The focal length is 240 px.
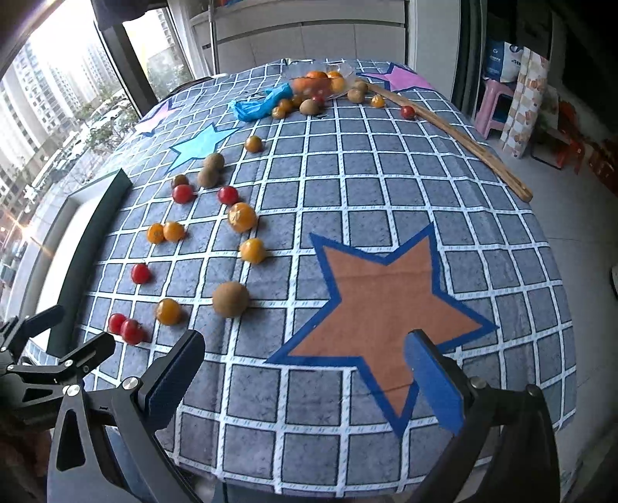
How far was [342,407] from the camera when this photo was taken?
0.125 meters

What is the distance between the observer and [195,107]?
412mm

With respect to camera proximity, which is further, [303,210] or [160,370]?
[303,210]

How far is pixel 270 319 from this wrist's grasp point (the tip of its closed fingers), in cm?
4.1

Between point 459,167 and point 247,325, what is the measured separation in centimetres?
26.8

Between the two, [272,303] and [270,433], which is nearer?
[270,433]

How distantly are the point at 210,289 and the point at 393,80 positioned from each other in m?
0.508

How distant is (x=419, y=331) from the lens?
0.096m

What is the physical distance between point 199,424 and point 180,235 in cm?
16.7

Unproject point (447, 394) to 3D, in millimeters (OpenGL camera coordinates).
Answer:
(50, -45, -62)

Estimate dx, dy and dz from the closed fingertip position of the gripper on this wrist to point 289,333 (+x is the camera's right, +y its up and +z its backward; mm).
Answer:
(-10, -10, -26)

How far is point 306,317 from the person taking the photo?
6.28 inches

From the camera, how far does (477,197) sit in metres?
0.186

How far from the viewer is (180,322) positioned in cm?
17.0

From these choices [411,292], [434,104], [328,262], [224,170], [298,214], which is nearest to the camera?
[411,292]

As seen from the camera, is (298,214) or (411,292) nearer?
(411,292)

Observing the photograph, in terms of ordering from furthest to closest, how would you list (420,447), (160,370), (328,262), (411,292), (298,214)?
(298,214), (328,262), (411,292), (420,447), (160,370)

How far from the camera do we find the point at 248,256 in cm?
17.7

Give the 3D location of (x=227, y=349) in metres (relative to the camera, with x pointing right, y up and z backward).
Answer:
(-0.054, -0.060, -0.154)

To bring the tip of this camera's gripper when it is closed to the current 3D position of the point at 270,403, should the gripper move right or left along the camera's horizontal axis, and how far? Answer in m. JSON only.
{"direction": "left", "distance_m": 0.022}

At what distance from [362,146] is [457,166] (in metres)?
0.114

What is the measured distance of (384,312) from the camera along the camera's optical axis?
0.500 feet

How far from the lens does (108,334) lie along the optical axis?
12.5cm

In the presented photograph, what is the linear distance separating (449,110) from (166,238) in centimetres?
43.6

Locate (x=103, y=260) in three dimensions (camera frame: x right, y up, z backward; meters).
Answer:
(-0.254, 0.005, -0.222)

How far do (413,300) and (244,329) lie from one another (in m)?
0.121

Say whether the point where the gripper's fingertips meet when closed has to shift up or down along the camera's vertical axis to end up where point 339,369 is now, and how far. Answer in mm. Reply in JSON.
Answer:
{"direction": "down", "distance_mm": 30}
